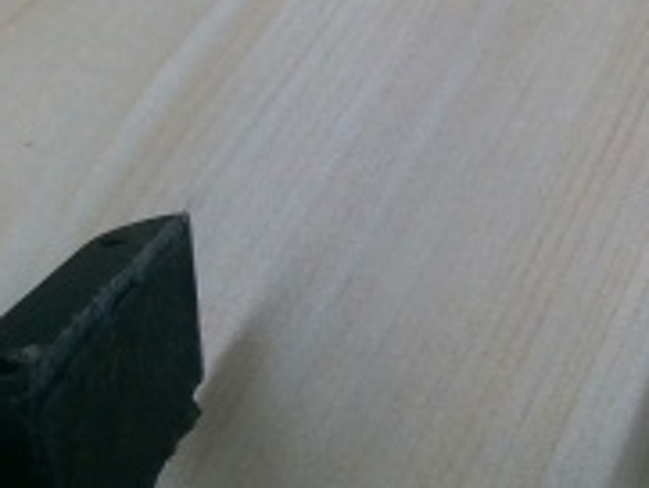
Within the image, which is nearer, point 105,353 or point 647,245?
point 105,353

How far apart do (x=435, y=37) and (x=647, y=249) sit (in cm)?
5.1

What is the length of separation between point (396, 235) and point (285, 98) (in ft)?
0.101

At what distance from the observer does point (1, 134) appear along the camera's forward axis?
13.2 cm

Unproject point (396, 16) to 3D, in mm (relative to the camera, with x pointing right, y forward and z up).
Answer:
(13, 134, 40)

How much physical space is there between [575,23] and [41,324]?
99 mm

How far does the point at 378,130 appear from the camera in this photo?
125mm

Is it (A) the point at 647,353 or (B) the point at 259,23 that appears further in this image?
(B) the point at 259,23

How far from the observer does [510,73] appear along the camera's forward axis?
0.127 metres

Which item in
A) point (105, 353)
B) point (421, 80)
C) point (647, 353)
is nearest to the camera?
point (105, 353)

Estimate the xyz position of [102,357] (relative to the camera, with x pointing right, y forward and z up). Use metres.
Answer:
(-0.020, 0.076, -0.010)

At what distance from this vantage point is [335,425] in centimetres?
10.8

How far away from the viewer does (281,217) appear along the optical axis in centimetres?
12.1

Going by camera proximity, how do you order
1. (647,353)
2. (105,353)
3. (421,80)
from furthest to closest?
(421,80)
(647,353)
(105,353)

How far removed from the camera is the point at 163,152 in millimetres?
128

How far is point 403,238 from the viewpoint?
0.117 metres

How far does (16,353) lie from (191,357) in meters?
0.041

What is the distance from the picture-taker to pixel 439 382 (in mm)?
108

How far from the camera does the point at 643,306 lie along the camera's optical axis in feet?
0.357

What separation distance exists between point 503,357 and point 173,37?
0.254ft

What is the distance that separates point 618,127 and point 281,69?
57 millimetres

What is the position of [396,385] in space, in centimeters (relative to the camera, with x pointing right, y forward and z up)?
(1.0, 10.9, -2.0)
